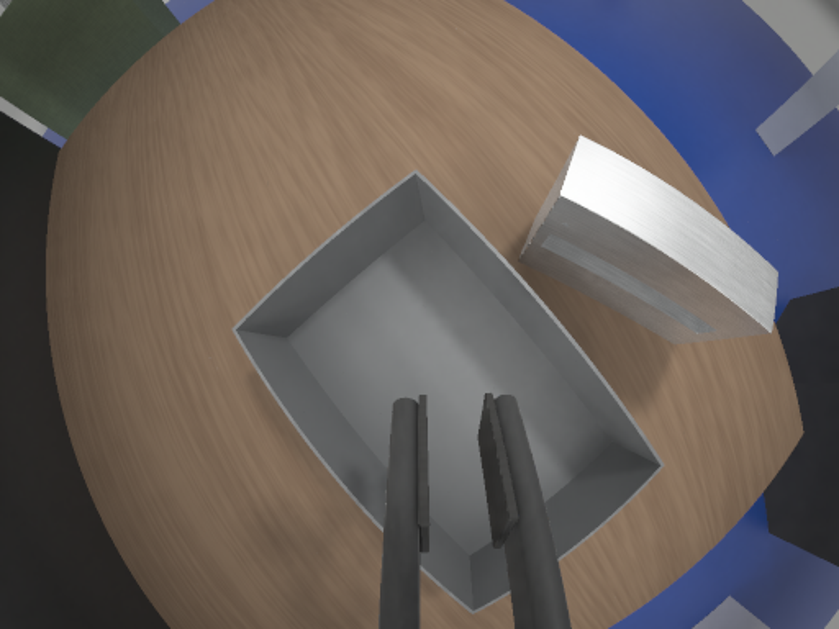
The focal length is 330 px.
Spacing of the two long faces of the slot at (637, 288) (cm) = 2.4
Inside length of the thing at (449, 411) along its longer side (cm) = 24.0
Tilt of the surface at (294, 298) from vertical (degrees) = 0
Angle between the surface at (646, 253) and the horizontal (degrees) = 89
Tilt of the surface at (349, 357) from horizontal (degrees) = 0
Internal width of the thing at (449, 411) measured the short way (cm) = 15.1
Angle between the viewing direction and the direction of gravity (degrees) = 9
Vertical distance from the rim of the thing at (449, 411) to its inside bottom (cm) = 7.3
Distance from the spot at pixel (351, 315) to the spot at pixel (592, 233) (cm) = 18.4
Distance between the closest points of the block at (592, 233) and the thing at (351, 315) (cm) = 3.2
